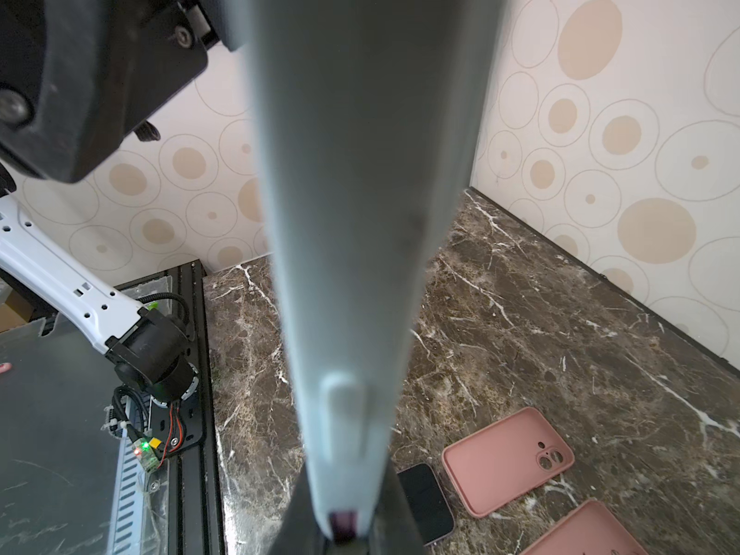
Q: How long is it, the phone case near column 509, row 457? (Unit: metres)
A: I'd say 0.151 metres.
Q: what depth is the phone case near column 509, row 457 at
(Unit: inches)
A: Roughly 15.3 inches.
